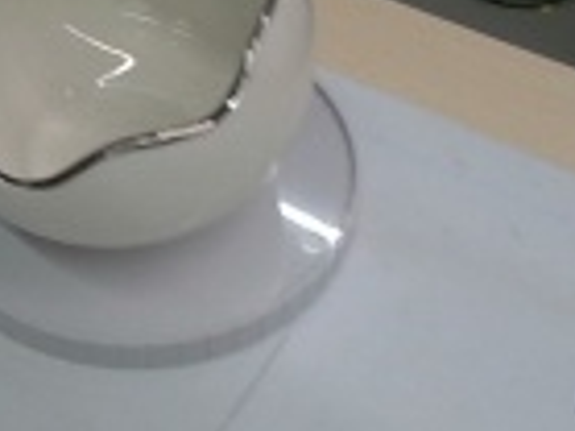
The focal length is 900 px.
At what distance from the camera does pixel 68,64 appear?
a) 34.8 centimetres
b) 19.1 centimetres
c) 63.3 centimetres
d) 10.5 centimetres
a
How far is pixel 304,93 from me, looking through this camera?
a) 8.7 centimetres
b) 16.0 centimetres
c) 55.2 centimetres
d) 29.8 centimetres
d
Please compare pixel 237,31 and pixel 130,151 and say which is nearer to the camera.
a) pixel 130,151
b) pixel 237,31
a
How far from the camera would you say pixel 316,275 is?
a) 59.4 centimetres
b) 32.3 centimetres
b
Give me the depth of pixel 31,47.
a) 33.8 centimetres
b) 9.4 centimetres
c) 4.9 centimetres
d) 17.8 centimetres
a
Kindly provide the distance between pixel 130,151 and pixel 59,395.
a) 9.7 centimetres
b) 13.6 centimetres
a
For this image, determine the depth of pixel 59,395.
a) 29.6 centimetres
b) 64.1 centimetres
a
